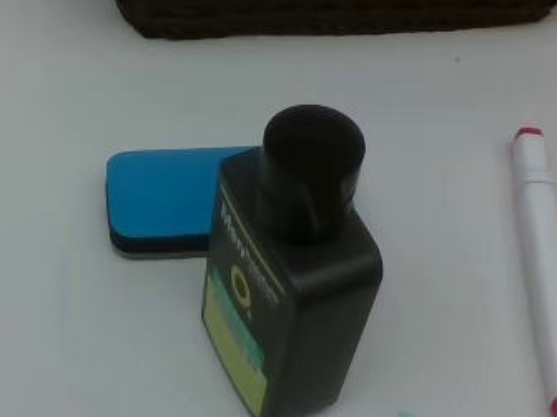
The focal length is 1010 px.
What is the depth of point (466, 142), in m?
0.50
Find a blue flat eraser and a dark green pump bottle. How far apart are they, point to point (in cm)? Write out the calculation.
Blue flat eraser: pixel (158, 195), depth ~ 44.6 cm
Dark green pump bottle: pixel (291, 289), depth ~ 32.3 cm
Offset in the image plane ~ 5.7 cm
Depth offset = 44.6 - 32.3 = 12.3 cm
Total distance = sqrt(offset in the image plane**2 + depth offset**2) = sqrt(5.7**2 + 12.3**2) = 13.6 cm
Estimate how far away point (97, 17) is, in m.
0.53
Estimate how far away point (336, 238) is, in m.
0.33
